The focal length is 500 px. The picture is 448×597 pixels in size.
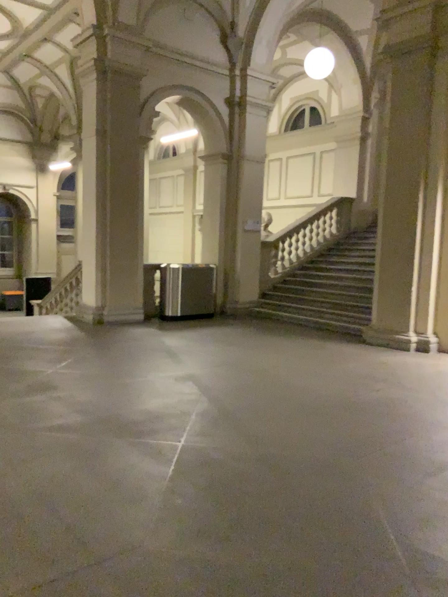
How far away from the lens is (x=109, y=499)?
262 centimetres

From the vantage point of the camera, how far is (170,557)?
85.3 inches

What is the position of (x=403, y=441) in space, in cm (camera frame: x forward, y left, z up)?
(359, -130, -107)

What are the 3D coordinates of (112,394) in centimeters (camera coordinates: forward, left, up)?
(441, 98, -91)

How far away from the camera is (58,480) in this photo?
9.22 feet

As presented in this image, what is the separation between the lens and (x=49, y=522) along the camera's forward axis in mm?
2404

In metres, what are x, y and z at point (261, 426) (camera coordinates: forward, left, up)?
(3.78, -0.29, -1.02)

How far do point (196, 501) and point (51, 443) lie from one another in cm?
121

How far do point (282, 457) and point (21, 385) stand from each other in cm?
260

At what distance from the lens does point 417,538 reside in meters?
2.38

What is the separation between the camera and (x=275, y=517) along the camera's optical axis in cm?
251

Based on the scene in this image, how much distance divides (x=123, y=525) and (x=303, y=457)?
1.32 metres

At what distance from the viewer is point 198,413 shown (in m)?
4.03

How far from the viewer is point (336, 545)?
2.29 meters

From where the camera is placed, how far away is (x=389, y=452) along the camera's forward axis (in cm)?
339
